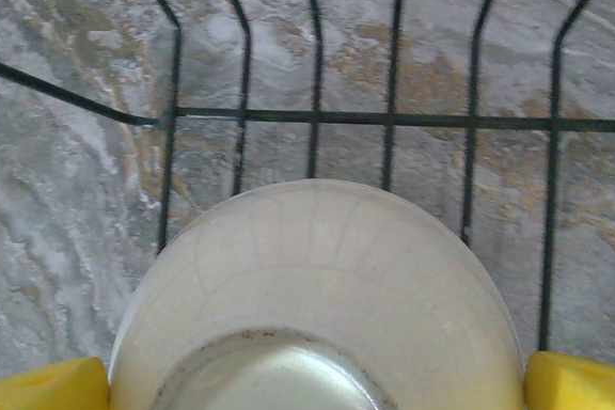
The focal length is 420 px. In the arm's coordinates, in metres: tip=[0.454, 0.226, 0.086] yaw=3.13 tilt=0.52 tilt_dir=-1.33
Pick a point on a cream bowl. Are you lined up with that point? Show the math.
Cream bowl: pixel (316, 272)
Where the gripper would land: (316, 377)
Error right in the picture ≈ 0.003 m
Error up in the picture ≈ 0.025 m
Picture right, in the arm's axes = (cos(yaw), sin(yaw)) = (cos(3.13), sin(3.13)) = (-1.000, 0.012)
Picture up, in the arm's axes = (-sin(yaw), cos(yaw)) = (-0.012, -1.000)
Move = error right × picture right + error up × picture up = 0.003 × (-1.000, 0.012) + 0.025 × (-0.012, -1.000) = (-0.003, -0.025) m
Target = tip + move = (0.454, 0.226) + (-0.003, -0.025) = (0.451, 0.201) m
Length of the move = √((-0.003)² + (-0.025)²) = 0.025 m
Lined up (within 0.02 m)? 0.025 ≥ 0.02, so no
